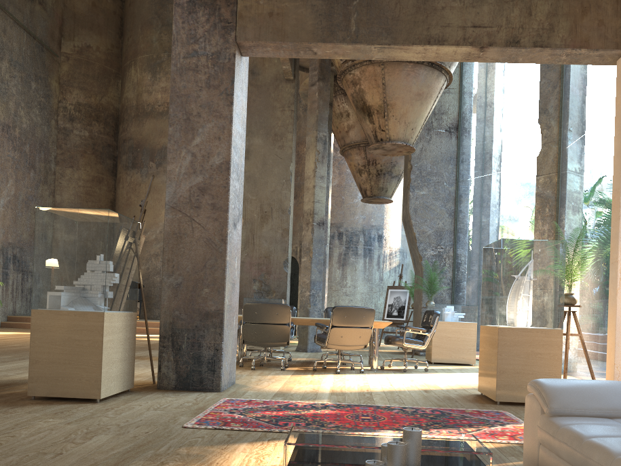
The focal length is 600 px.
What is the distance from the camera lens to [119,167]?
69.2 feet

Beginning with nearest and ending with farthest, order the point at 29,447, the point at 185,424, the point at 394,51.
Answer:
1. the point at 29,447
2. the point at 185,424
3. the point at 394,51

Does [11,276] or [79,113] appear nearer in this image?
[11,276]

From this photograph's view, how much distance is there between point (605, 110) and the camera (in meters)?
14.2

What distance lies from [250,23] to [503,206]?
32.2 metres

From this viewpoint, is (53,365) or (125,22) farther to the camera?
(125,22)

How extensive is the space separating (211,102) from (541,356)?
12.8ft

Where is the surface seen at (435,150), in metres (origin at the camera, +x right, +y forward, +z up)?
(2.52, 12.24, 1.64)

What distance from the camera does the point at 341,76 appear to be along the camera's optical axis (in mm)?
10674

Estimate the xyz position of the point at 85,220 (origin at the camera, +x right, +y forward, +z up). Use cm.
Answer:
(-1391, 3753, 73)

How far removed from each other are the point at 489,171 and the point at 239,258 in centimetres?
2282

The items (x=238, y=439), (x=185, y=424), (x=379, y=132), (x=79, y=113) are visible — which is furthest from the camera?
(x=79, y=113)

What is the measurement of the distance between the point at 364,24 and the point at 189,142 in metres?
1.99

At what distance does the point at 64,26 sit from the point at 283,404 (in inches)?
774

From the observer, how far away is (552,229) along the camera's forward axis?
31.8 ft

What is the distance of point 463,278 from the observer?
25.8 metres

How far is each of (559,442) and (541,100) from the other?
889 centimetres

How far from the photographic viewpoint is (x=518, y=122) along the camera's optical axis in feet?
51.5

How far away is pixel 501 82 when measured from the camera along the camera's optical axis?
29.5 m

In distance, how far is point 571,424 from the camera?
2408mm

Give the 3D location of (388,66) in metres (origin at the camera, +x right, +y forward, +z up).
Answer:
(1.25, 9.91, 2.63)

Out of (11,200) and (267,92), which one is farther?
(11,200)

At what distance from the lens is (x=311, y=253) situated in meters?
11.7
